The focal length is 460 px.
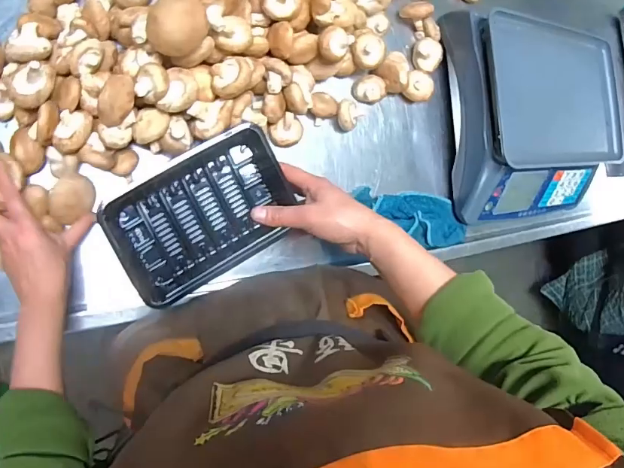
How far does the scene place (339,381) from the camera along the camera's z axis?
27.3 centimetres

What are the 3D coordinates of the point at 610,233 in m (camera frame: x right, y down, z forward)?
(1.125, 0.003, 1.491)

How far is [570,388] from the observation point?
0.30 metres

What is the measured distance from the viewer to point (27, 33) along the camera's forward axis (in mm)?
421

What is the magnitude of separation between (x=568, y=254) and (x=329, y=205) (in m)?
1.55

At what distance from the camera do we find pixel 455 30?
0.64 metres

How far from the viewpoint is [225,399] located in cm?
26.0

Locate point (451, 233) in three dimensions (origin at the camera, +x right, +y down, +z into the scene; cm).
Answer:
(21.4, 0.0, 68.7)

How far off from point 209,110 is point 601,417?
485 millimetres

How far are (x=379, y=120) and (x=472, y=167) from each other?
157mm

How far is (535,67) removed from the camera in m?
0.60

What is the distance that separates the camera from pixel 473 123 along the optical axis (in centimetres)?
63.3

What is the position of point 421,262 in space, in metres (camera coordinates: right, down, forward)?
(0.106, 0.028, 0.442)

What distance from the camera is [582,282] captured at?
1531mm

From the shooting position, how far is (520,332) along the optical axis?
385 mm

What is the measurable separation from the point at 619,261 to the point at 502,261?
536 mm
